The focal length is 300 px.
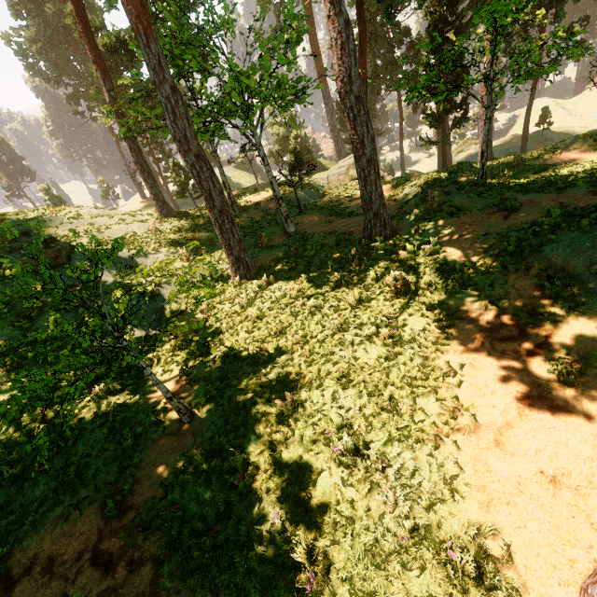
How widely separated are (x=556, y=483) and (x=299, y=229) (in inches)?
625

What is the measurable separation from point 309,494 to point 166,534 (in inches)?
112

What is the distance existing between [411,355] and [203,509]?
563 cm

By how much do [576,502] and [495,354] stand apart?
299 cm

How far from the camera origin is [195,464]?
6797 millimetres

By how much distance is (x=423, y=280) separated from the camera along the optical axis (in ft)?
32.0

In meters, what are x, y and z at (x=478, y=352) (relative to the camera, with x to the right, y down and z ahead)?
(4.15, 1.24, 6.91)

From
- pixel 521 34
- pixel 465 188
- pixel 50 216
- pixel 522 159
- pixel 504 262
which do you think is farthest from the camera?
pixel 521 34

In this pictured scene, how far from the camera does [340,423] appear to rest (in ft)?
20.4

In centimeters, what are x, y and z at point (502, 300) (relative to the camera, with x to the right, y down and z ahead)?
(543, 6, 796)

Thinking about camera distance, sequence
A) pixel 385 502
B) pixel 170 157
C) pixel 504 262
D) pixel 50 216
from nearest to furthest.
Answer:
1. pixel 385 502
2. pixel 504 262
3. pixel 50 216
4. pixel 170 157

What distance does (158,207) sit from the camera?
74.9ft

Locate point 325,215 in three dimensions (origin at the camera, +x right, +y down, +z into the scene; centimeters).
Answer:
(170, -528, 1911)

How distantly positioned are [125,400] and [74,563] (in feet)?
12.3

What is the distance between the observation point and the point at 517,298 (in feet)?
25.8

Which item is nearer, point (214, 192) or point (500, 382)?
point (500, 382)

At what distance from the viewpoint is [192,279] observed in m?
15.0

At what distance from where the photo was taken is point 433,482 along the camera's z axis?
504 cm

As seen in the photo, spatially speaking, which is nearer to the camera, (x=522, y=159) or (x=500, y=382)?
(x=500, y=382)

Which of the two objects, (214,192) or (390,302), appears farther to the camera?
(214,192)

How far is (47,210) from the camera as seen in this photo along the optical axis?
20484mm

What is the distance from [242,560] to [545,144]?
54.4 m

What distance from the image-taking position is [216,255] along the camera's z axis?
16.0 m
